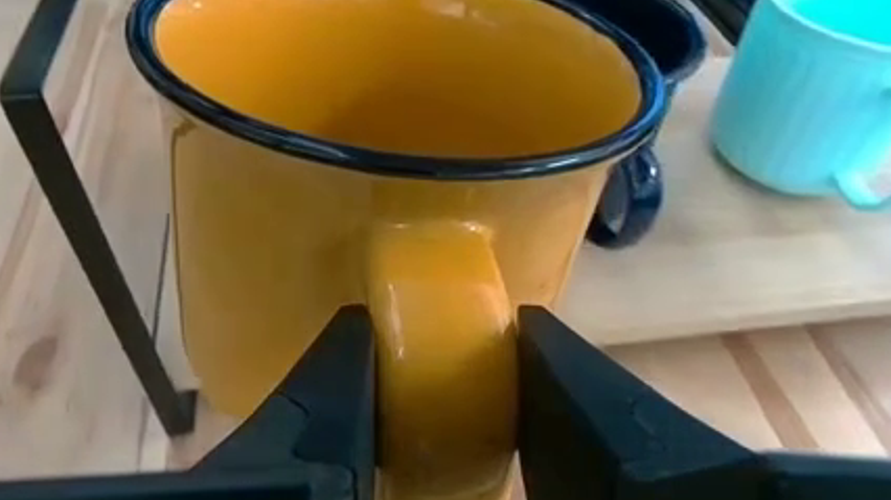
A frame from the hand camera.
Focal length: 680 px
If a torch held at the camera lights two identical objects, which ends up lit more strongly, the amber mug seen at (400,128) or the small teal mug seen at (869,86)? the amber mug
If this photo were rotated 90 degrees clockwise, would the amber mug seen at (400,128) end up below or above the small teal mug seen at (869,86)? above
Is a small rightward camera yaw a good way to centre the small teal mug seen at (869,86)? yes
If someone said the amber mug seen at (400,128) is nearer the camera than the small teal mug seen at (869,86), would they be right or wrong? right
